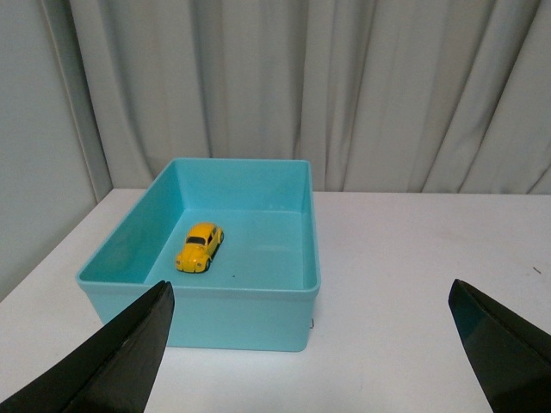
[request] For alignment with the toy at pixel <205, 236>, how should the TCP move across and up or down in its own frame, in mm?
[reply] It's 106 mm left and 201 mm down in the gripper's frame.
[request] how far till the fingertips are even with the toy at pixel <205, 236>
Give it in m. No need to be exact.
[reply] It's 0.32 m.
